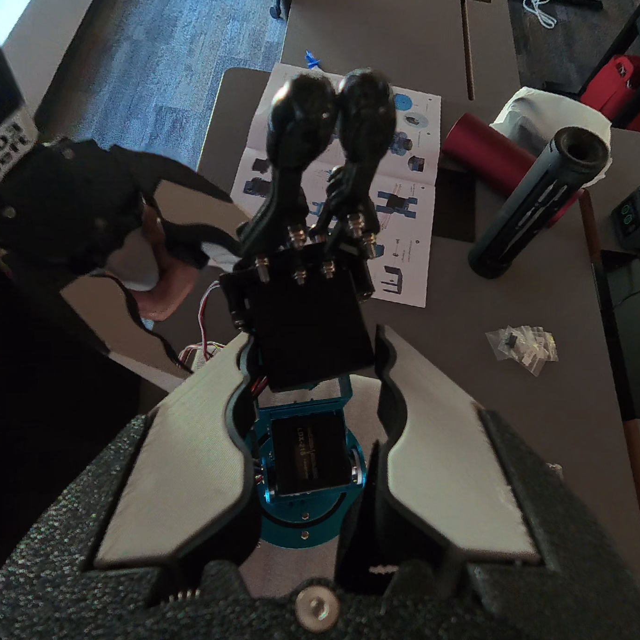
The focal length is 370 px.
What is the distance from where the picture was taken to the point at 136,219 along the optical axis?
0.710 ft

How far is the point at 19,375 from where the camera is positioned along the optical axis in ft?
0.901

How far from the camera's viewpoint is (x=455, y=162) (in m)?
0.623

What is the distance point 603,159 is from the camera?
37.8cm

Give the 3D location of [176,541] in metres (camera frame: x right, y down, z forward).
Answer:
(-0.025, 0.038, 0.059)

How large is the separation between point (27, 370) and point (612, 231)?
0.750m

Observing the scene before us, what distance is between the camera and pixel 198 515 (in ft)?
0.209

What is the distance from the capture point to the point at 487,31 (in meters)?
1.427

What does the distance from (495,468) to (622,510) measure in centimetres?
47.7

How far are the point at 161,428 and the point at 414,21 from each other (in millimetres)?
1694

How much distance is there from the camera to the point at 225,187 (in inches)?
21.87

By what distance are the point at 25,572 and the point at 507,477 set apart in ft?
0.284

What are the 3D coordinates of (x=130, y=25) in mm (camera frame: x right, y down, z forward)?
(-1143, -1715, 2518)

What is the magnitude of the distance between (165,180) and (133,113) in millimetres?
2372

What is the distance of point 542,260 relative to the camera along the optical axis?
21.71 inches

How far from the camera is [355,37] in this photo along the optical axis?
1333mm

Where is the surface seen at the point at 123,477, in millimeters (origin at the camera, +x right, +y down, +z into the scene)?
(-40, 32, 72)
